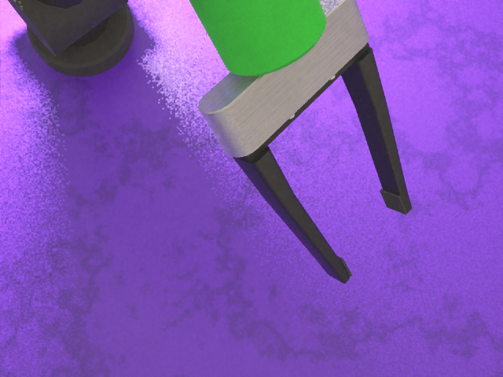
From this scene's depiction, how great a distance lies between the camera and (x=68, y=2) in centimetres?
70.0

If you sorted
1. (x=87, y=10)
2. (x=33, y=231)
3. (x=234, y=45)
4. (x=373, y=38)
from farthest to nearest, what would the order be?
(x=373, y=38), (x=33, y=231), (x=87, y=10), (x=234, y=45)

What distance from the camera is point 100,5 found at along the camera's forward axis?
733 mm

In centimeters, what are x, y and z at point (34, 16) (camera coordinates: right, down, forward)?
(-24.8, -19.6, 69.4)

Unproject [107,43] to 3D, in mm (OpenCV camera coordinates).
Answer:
(-190, -191, 801)

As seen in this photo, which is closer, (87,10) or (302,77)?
(302,77)

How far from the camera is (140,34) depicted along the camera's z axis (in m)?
0.843

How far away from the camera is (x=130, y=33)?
0.818m

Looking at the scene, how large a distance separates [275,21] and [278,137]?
525 millimetres

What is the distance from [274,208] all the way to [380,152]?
85mm

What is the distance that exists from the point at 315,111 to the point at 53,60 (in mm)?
352

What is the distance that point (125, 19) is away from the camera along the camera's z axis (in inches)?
31.91

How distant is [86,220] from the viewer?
777 millimetres

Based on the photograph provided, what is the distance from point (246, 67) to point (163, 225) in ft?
1.639

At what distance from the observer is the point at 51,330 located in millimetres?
742

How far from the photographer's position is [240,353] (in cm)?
73.6

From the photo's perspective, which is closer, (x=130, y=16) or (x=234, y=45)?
(x=234, y=45)

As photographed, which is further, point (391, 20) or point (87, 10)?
point (391, 20)

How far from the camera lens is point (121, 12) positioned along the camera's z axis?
2.667 feet

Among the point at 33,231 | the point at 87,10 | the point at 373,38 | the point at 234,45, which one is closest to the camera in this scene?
the point at 234,45

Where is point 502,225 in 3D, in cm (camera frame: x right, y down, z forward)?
(32.1, 4.8, 77.7)

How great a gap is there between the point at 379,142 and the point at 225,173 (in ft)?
1.388

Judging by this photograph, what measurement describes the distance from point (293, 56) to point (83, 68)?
1.864ft
